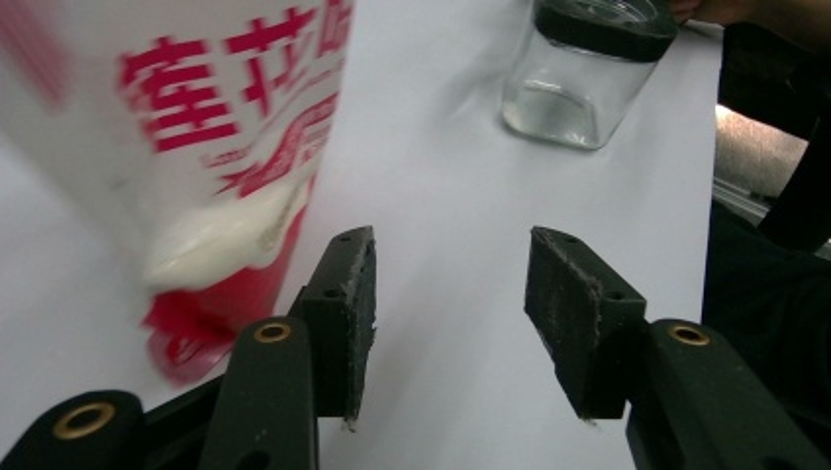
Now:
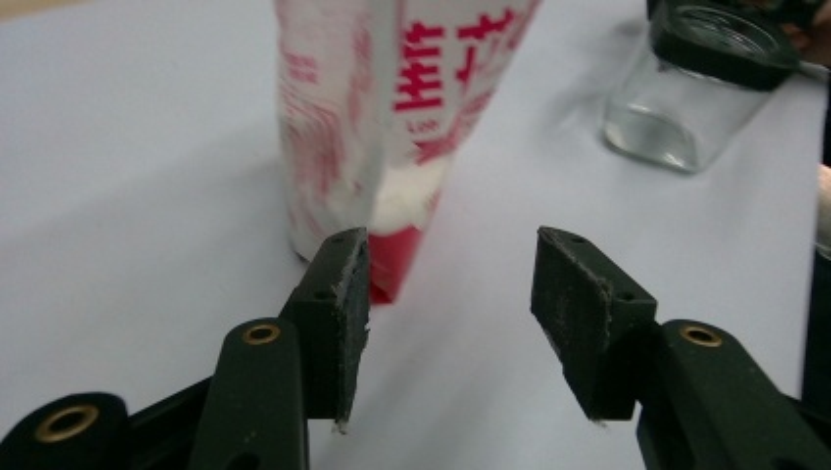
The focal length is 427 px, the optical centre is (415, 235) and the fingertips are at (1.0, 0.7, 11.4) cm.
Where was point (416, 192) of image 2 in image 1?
[246, 229]
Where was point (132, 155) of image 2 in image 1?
out of view
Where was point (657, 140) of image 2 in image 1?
[557, 118]
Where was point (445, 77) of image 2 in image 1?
[230, 98]
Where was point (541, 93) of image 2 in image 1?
[436, 77]
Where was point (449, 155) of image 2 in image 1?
[288, 176]
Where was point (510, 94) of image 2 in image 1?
[402, 82]
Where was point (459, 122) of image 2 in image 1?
[294, 137]
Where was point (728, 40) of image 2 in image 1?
[614, 8]
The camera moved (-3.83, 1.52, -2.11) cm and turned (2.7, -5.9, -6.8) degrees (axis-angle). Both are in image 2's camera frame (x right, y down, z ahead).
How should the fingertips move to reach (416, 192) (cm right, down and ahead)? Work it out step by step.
Match in image 1: (246, 229)
Lens distortion: small
With the camera's turn undone = (246, 229) rotated by (-2.7, 5.9, 6.8) degrees = (296, 232)
Disparity in x = 296 − 416 = -120 px
Pixels from centre = 296 − 415 = -119 px
Depth = (focal length × move right − pixels from centre × move ahead) ÷ disparity = (427 × (-3.83) − (-119) × (-2.11)) ÷ (-120) = (-1635.41 − 251.09) ÷ (-120) = -1886.5 ÷ (-120) = 15.7 cm
Right of the camera = (x − centre x) × depth ÷ focal length = (416 − 415) × 15.7 ÷ 427 = 0.0 cm
Down from the camera = (y − centre y) × depth ÷ focal length = (192 − 235) × 15.7 ÷ 427 = -1.6 cm
Offset = (right, down, depth) − fingertips = (0.0, -1.6, 15.7) − (1.0, 0.7, 11.4) = (-1.0, -2.3, 4.3) cm
Between the fingers? no
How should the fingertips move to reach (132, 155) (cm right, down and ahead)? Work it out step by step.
Match in image 1: out of view, so can't triangulate
Estimated depth ≈ 23.5 cm
Right of the camera ≈ -15.8 cm
Down from the camera ≈ -4.4 cm
Offset = (right, down, depth) − fingertips = (-15.8, -4.4, 23.5) − (1.0, 0.7, 11.4) = (-16.8, -5.1, 12.1) cm
Between the fingers? no
